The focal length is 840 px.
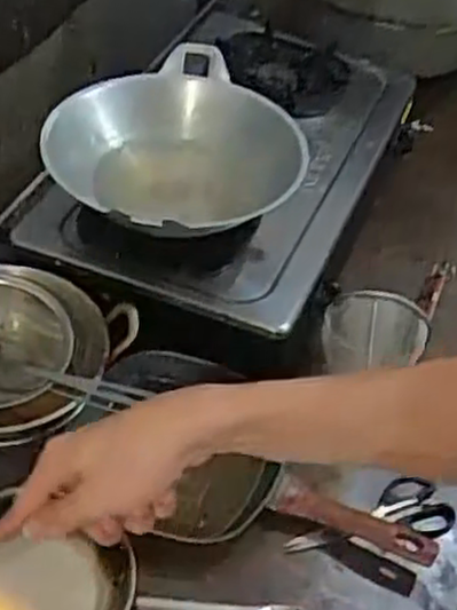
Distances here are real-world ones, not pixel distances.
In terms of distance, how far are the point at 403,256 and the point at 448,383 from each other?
83.2 centimetres

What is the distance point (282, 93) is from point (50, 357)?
717mm

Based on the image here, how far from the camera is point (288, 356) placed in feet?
3.454

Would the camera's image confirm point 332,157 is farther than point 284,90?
No

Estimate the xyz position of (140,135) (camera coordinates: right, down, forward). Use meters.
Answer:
(-0.117, -0.221, 1.132)

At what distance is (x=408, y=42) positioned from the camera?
1.486 meters

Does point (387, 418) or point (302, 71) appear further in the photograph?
point (302, 71)

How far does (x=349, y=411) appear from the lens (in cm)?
46.8

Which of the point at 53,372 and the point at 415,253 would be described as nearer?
the point at 53,372

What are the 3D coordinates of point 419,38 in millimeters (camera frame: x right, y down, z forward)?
(317, -440, 1474)

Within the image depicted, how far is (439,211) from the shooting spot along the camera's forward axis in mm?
1314

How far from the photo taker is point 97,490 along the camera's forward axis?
0.483m

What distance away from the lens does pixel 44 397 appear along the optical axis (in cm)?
90.0

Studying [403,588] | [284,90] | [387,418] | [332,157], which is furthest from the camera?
[284,90]

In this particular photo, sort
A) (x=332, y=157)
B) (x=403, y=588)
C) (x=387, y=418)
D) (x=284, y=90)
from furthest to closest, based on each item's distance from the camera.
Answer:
1. (x=284, y=90)
2. (x=332, y=157)
3. (x=403, y=588)
4. (x=387, y=418)

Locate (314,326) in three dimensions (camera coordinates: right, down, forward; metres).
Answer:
(0.104, 0.028, 1.039)

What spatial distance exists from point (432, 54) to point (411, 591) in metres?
0.964

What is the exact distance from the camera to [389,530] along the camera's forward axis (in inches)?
35.61

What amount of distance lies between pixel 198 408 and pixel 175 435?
2.0cm

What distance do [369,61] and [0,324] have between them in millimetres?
797

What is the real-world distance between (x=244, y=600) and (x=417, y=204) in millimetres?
695

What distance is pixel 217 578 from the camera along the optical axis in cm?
85.4

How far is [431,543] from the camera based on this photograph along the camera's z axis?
0.886m
